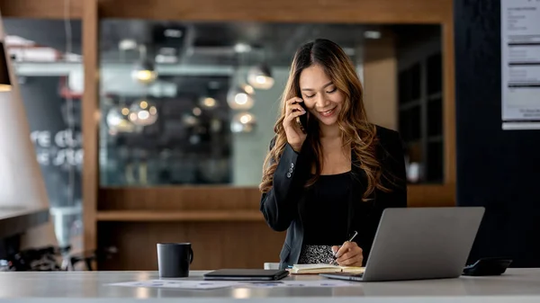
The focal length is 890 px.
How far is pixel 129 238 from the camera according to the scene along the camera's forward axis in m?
6.20

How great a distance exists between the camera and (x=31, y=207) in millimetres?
5441

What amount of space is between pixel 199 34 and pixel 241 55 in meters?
0.68

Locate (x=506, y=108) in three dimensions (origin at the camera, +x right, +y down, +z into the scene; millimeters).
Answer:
(1194, -218, 4520)

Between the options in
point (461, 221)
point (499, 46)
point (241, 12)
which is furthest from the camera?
point (241, 12)

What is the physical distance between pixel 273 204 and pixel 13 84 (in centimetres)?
296

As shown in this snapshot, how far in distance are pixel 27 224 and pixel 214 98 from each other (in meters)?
3.71

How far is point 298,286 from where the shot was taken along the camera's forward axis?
2045 mm

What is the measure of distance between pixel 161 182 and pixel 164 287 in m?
5.74

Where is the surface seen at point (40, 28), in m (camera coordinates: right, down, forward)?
(-1.82, -0.98, 7.09)

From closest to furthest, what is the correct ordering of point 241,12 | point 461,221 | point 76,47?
point 461,221 → point 241,12 → point 76,47

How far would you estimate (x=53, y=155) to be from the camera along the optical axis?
11742 millimetres

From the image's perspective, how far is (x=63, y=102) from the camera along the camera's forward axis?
12039 millimetres

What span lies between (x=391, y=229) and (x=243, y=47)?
5.67m

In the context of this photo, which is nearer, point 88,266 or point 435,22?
point 88,266

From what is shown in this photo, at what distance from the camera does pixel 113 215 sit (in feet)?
19.7

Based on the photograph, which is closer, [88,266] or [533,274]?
[533,274]

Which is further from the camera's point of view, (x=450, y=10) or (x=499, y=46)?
(x=450, y=10)

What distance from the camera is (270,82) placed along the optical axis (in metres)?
7.82

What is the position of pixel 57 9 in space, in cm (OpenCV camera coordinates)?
(-148, -99, 621)

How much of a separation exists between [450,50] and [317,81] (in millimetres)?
3516

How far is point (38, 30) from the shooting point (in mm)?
7191

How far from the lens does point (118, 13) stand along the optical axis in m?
6.29
